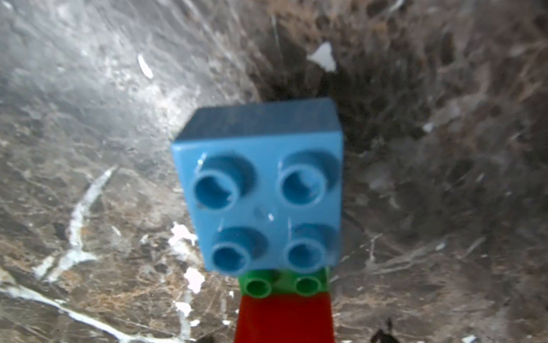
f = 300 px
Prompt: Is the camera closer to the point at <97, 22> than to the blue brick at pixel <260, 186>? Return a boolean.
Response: False

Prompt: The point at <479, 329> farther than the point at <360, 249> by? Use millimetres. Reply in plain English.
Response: Subtracting the depth of the point at <360, 249> from that of the point at <479, 329> gives 21 mm.

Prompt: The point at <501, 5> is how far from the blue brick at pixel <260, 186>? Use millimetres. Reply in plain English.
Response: distance from the blue brick at pixel <260, 186> to the point at <501, 5> is roughly 76 mm

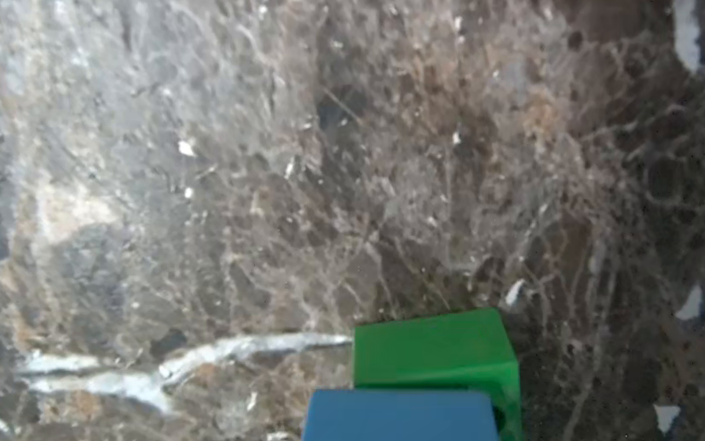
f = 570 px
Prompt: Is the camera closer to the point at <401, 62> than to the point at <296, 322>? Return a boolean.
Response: True

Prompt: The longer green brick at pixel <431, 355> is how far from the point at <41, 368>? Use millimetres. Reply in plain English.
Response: distance from the point at <41, 368> to the longer green brick at pixel <431, 355> is roughly 85 mm

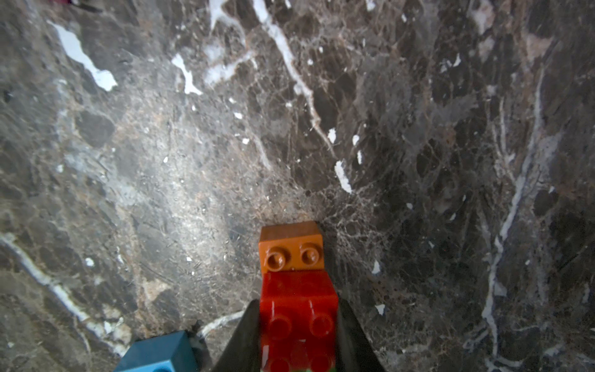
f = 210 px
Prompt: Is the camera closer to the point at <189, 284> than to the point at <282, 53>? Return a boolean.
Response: False

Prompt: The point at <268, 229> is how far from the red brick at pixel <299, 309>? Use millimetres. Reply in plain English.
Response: distance from the red brick at pixel <299, 309> to the point at <268, 229> is roughly 43 mm

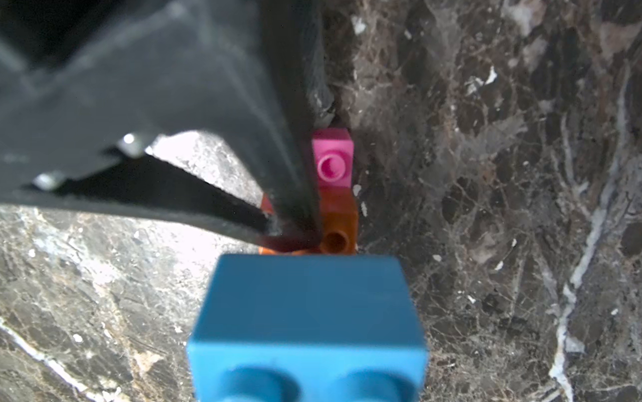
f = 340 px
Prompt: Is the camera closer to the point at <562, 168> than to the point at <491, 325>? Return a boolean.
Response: True

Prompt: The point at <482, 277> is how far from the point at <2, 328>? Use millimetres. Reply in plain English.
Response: distance from the point at <2, 328> to the point at <482, 277> is roughly 241 mm

